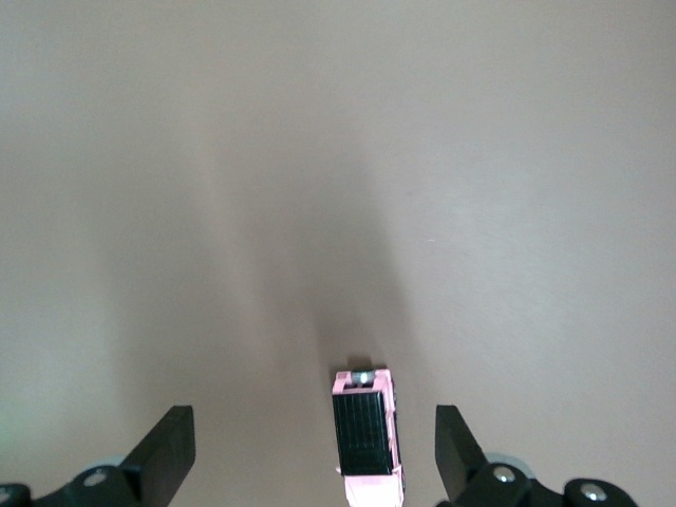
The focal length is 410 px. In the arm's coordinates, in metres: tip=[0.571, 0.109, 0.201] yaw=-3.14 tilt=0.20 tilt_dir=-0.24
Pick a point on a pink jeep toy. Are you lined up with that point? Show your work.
Pink jeep toy: at (364, 398)
Going straight down, the gripper lands at: (375, 317)
Gap right in the picture ≈ -0.003 m
Gap up in the picture ≈ -0.054 m
Picture right, in the arm's axes = (cos(yaw), sin(yaw)) = (cos(-3.14), sin(-3.14)) = (-1.000, -0.002)
Picture up, in the arm's axes = (-sin(yaw), cos(yaw)) = (0.002, -1.000)
Move = gap right × picture right + gap up × picture up = -0.003 × (-1.000, -0.002) + (-0.054) × (0.002, -1.000) = (0.003, 0.054) m
New position = tip + move = (0.571, 0.109) + (0.003, 0.054) = (0.574, 0.163) m
Length of the move = √(0.003² + 0.054²) = 0.054 m
Lined up (within 0.02 m)? 0.054 ≥ 0.02, so no
